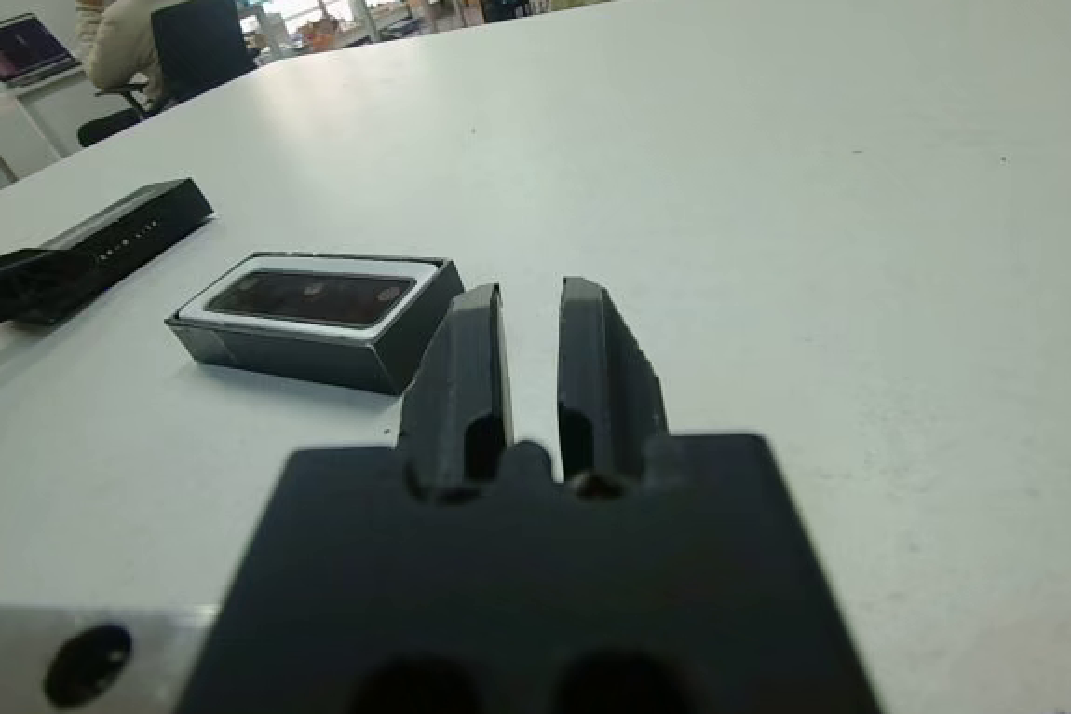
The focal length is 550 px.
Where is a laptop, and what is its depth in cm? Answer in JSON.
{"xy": [10, 47], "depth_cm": 214.9}
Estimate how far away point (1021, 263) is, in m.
0.157
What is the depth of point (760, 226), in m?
0.205
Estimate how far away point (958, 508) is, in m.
0.109
